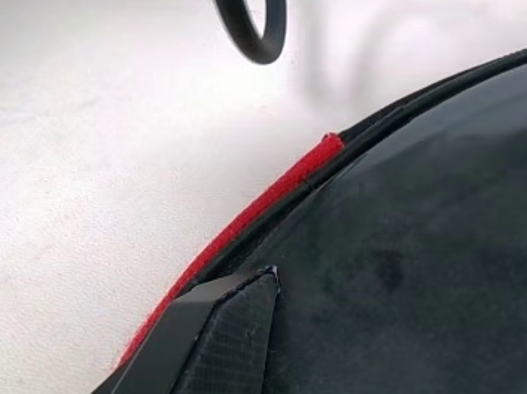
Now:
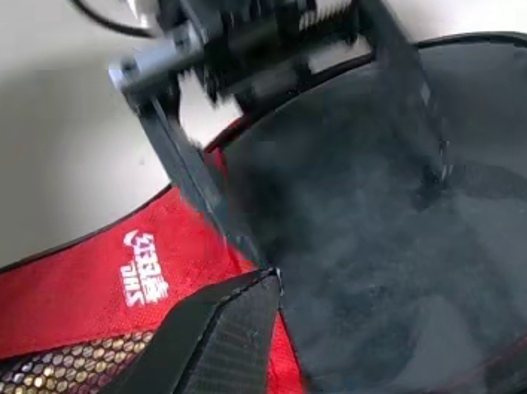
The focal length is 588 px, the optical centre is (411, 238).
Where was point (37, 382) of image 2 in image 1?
out of view
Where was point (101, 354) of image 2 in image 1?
out of view
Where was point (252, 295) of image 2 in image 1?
on the gripper
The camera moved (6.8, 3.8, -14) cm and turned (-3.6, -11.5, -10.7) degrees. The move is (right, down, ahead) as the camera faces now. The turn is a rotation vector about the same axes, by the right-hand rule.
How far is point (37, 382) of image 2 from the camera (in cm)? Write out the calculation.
In image 1: out of view, so can't triangulate
Estimated depth: about 20.4 cm
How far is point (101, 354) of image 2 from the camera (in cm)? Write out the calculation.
In image 1: out of view, so can't triangulate
Estimated depth: about 20.6 cm
